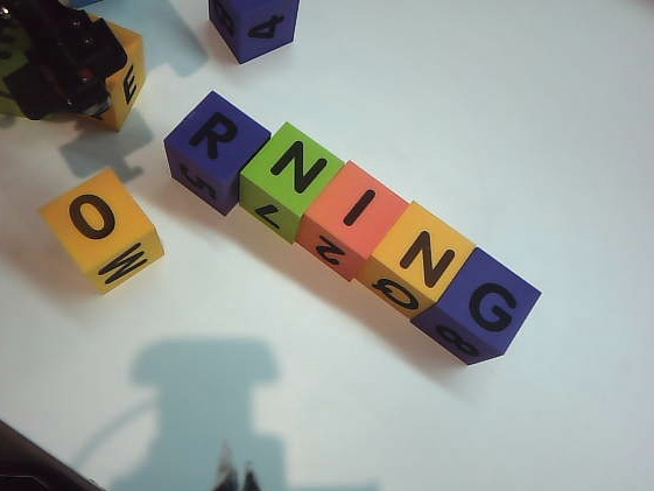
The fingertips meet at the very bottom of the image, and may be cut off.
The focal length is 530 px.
Straight-line range from the fingertips to the green block at <294, 168>: 25.8 cm.
The purple block at <218, 139> lies ahead of the gripper tips, along the gripper axis, by 27.1 cm.
Compared with the fingertips, the purple block at <218, 139> sits off to the side by 4.1 cm to the left.
